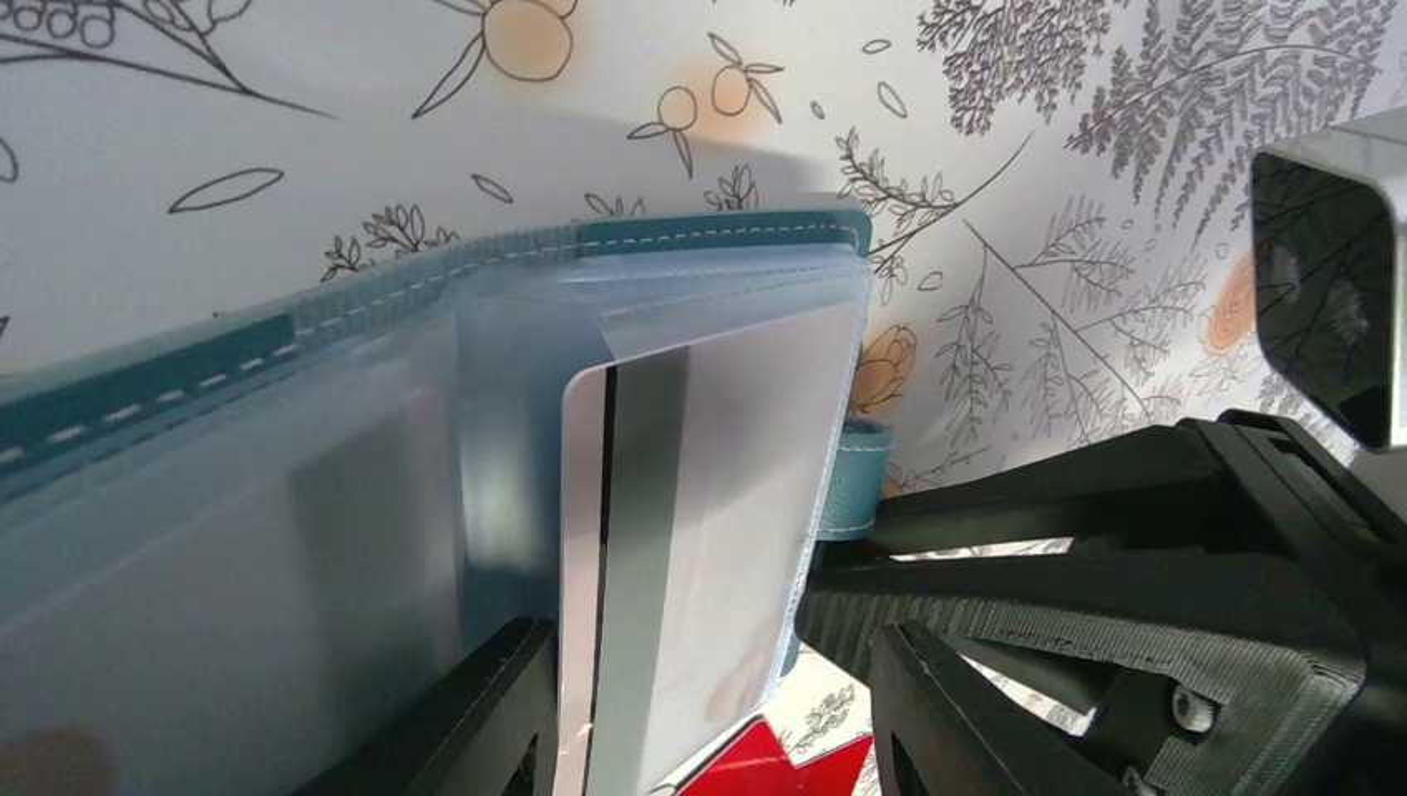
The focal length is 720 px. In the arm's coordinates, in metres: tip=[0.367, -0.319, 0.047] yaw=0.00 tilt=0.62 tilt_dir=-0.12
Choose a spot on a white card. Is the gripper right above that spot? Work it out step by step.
White card: at (714, 498)
Spot straight below the gripper: (667, 596)
Gap right in the picture ≈ 0.009 m
Gap up in the picture ≈ 0.013 m
Picture right, in the arm's axes = (cos(yaw), sin(yaw)) = (cos(0.00), sin(0.00)) = (1.000, 0.000)
Picture up, in the arm's axes = (-sin(yaw), cos(yaw)) = (0.000, 1.000)
Move = gap right × picture right + gap up × picture up = 0.009 × (1.000, 0.000) + 0.013 × (0.000, 1.000) = (0.009, 0.013) m
Target = tip + move = (0.367, -0.319) + (0.009, 0.013) = (0.376, -0.306) m
Distance to move = √(0.009² + 0.013²) = 0.016 m
Lined up (within 0.02 m)? 0.016 < 0.02, so yes
